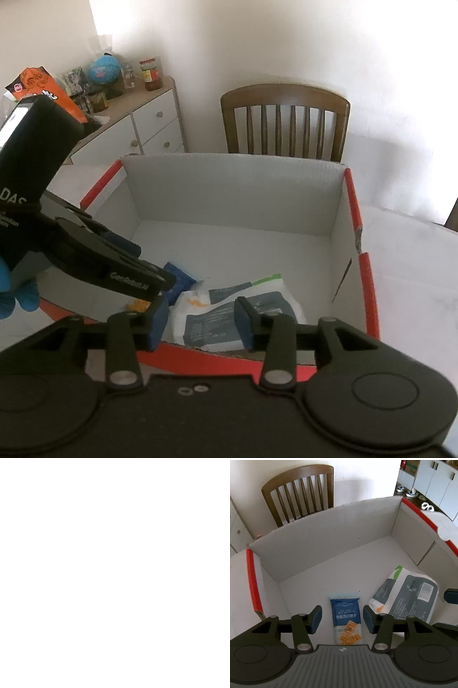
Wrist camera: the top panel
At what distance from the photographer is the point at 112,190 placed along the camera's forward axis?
29.7 centimetres

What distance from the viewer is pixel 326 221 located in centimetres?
31.2

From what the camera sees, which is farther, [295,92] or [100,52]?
[100,52]

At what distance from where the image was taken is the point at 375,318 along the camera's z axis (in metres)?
0.141

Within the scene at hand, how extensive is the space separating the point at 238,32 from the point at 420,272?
91.9cm

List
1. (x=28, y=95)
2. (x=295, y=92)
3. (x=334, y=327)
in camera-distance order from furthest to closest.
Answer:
(x=295, y=92) > (x=28, y=95) > (x=334, y=327)

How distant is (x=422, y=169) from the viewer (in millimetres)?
851

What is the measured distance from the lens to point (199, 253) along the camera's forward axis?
329 millimetres

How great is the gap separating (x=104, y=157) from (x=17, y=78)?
14.21 inches

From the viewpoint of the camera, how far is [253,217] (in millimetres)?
335

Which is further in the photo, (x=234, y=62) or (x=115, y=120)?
(x=234, y=62)

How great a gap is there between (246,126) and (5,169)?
36.38 inches

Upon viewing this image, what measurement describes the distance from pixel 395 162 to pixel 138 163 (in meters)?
0.999

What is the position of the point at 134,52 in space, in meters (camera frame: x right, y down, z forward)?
(-0.381, -0.772, 0.891)

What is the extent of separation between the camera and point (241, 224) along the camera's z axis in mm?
347

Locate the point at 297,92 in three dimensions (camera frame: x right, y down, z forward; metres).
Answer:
(0.247, -0.474, 0.803)

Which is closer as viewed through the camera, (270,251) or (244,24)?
(270,251)

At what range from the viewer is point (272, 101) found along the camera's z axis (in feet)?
2.757

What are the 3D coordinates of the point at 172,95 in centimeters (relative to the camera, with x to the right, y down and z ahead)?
(-22.0, -56.0, 97.1)

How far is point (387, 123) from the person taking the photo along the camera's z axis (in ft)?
2.612

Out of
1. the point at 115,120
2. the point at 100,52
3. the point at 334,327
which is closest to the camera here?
the point at 334,327

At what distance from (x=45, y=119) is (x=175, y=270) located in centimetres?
22.4

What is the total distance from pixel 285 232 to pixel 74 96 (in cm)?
87.8
